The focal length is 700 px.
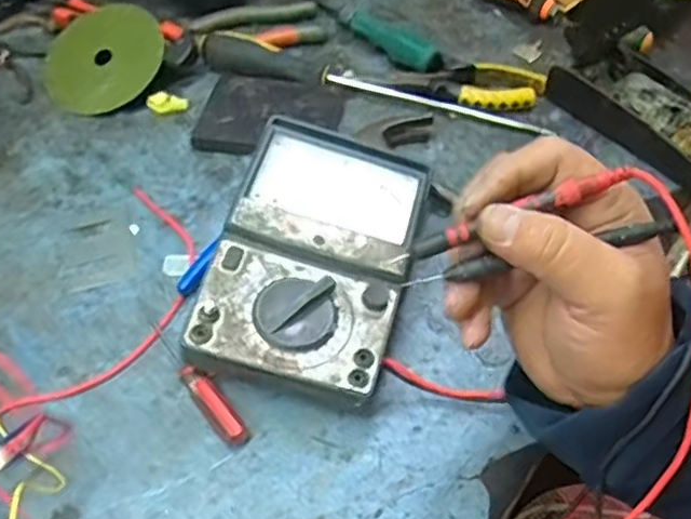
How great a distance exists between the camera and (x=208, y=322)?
393 mm

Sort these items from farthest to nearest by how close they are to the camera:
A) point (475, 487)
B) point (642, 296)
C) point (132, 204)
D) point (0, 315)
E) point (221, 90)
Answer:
1. point (221, 90)
2. point (132, 204)
3. point (0, 315)
4. point (475, 487)
5. point (642, 296)

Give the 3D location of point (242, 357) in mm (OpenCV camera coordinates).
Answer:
(-55, 53, 386)

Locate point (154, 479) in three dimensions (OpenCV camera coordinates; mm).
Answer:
(-103, 120, 396)

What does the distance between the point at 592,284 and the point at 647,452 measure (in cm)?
8.9

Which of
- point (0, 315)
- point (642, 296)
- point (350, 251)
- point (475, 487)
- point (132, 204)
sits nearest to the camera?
point (642, 296)

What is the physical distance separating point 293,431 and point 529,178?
0.686 ft

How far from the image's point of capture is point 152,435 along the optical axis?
0.412 m

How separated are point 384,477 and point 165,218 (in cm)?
24.0

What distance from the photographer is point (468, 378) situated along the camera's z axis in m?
0.428

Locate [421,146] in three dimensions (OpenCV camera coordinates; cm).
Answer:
(6.1, -9.1, 55.9)

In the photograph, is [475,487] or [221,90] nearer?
[475,487]

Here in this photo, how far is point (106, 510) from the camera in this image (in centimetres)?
38.5

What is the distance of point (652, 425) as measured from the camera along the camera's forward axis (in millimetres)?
294

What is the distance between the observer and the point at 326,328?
402mm

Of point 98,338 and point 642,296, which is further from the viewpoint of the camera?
point 98,338

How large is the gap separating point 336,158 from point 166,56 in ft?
0.674

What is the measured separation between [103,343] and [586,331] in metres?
0.300

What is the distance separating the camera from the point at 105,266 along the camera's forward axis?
48.8 cm

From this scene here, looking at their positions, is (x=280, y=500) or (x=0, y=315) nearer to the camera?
(x=280, y=500)

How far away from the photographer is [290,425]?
0.413 metres

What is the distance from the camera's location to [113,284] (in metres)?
0.478

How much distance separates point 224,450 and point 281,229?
0.130 m
